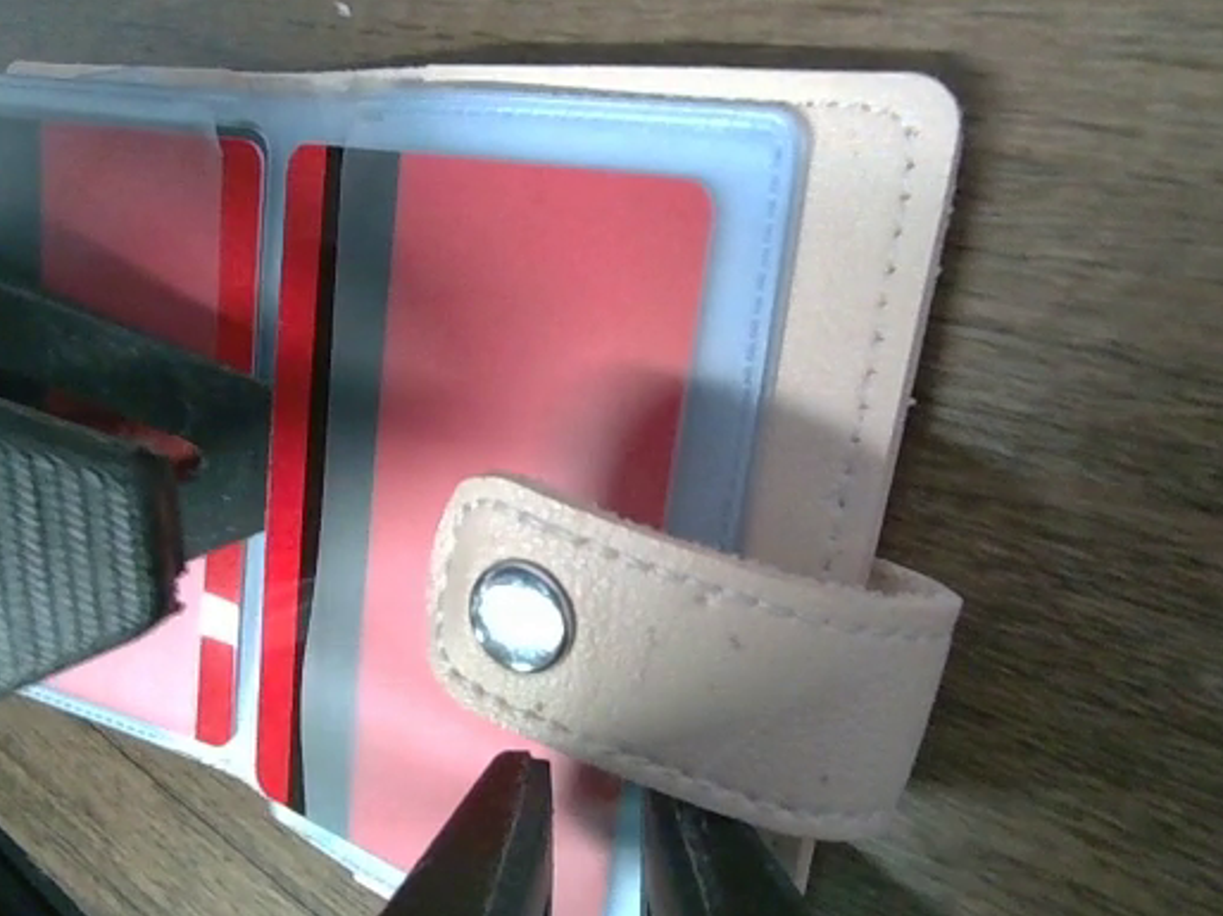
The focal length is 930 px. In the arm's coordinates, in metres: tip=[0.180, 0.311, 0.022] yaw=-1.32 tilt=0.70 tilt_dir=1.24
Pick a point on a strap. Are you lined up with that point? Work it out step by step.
Strap: at (748, 688)
Spot straight below the gripper: (600, 807)
Offset right in the picture ≈ 0.021 m
Offset up in the picture ≈ 0.019 m
Picture right, in the arm's axes = (cos(yaw), sin(yaw)) = (cos(-1.32), sin(-1.32)) = (0.248, -0.969)
Picture up, in the arm's axes = (-sin(yaw), cos(yaw)) = (0.969, 0.248)
Move = offset right * picture right + offset up * picture up = 0.021 * (0.248, -0.969) + 0.019 * (0.969, 0.248) = (0.024, -0.016) m
New position = tip + move = (0.180, 0.311) + (0.024, -0.016) = (0.204, 0.295) m
Length of the move = sqrt(0.024^2 + (-0.016)^2) = 0.029 m
Lined up (within 0.02 m)? 0.029 >= 0.02, so no
